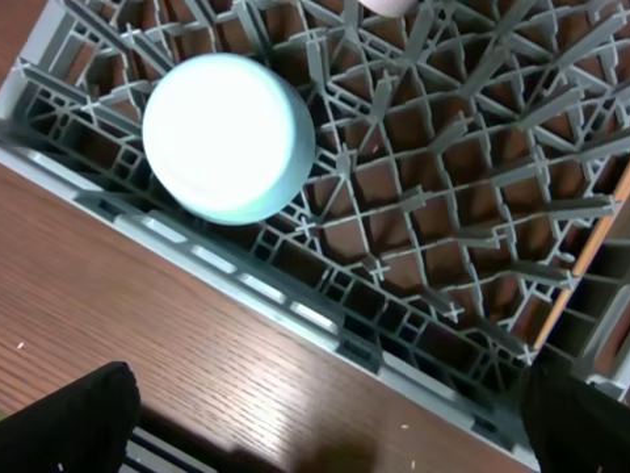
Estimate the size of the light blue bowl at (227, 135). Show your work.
Actual size ≈ 11.1 cm
Opposite edges: (166, 75), (290, 200)
Apparent size = sqrt((290 - 166)^2 + (200 - 75)^2) = 176 px
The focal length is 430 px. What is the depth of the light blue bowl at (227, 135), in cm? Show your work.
Distance = focal length * actual size / apparent size = 430 * 11.1 / 176 = 27.1 cm
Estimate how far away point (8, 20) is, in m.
0.363
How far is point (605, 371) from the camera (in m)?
0.262
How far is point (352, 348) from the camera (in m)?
0.270
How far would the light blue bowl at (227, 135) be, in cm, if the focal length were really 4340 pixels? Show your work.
Distance = focal length * actual size / apparent size = 4340 * 11.1 / 176 = 273.7 cm
